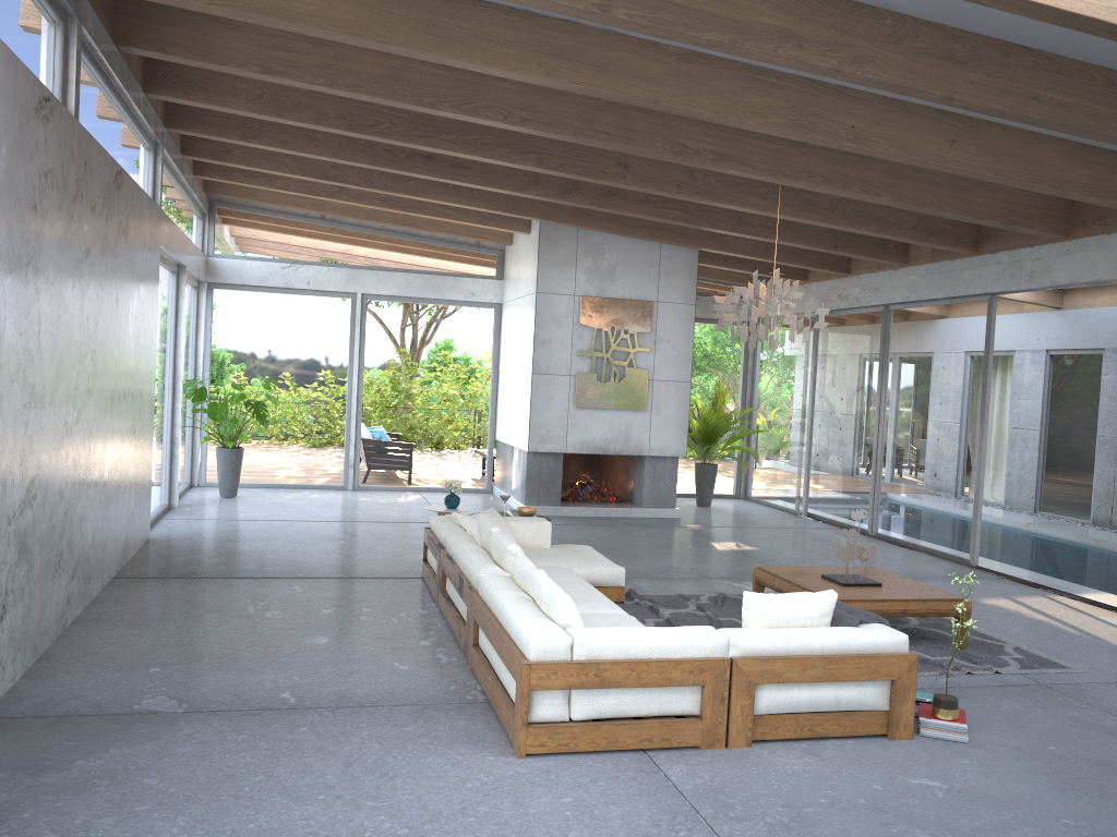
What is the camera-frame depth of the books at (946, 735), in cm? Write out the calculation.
Opposite edges: (919, 732), (968, 739)
Physical size across the view ≈ 24.7 cm
Size in the image = √((968 − 919)² + (739 − 732)²) = 49 px
Focal length ≈ 970 px
Depth = focal length × physical size / size in the image = 970 × 24.7 / 49 = 489.0 cm
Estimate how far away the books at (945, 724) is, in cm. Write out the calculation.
Opposite edges: (918, 714), (966, 722)
Physical size across the view ≈ 24.6 cm
Size in the image = √((966 − 918)² + (722 − 714)²) = 49 px
Depth = focal length × physical size / size in the image = 970 × 24.6 / 49 = 487.0 cm
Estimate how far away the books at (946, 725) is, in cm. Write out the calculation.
Opposite edges: (919, 724), (966, 720)
Physical size across the view ≈ 23.9 cm
Size in the image = √((966 − 919)² + (724 − 720)²) = 47 px
Depth = focal length × physical size / size in the image = 970 × 23.9 / 47 = 493.3 cm
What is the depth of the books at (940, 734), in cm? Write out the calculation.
Opposite edges: (919, 731), (968, 738)
Physical size across the view ≈ 24.8 cm
Size in the image = √((968 − 919)² + (738 − 731)²) = 49 px
Depth = focal length × physical size / size in the image = 970 × 24.8 / 49 = 490.9 cm
